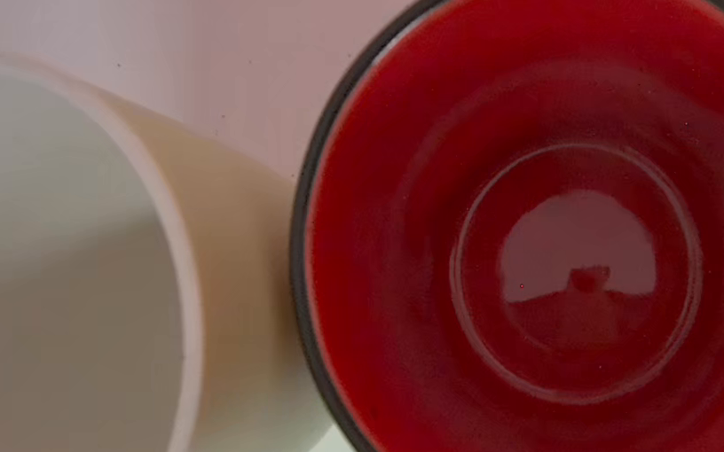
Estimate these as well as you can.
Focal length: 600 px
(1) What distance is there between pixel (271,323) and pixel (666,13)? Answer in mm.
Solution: 79mm
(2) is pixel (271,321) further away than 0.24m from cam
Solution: No
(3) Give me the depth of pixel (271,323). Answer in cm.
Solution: 10.4cm
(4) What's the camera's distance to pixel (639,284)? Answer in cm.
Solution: 14.3cm
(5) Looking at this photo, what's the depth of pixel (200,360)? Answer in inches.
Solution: 3.5in
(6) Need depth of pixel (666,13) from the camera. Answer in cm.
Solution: 8.7cm
